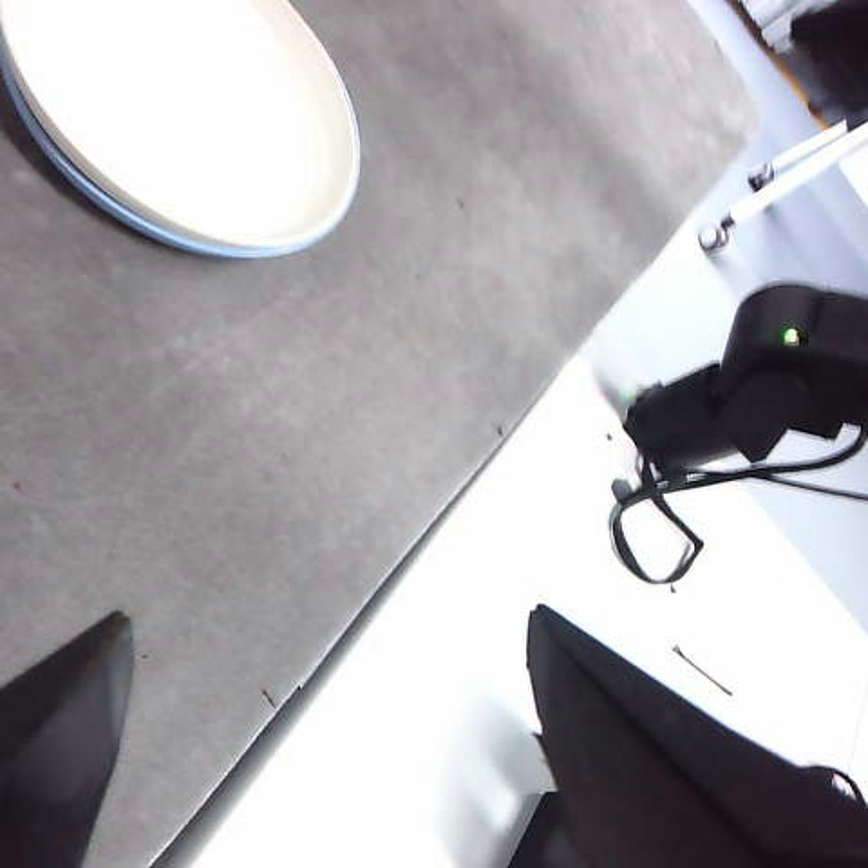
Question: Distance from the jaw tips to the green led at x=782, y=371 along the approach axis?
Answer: 0.328 m.

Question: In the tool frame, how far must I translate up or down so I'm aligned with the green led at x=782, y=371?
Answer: 0.054 m down.

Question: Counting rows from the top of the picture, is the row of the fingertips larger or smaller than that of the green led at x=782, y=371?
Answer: Larger.

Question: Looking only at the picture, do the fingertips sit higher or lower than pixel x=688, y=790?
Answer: Higher.

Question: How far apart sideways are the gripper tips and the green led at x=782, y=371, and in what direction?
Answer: 0.244 m to the right.

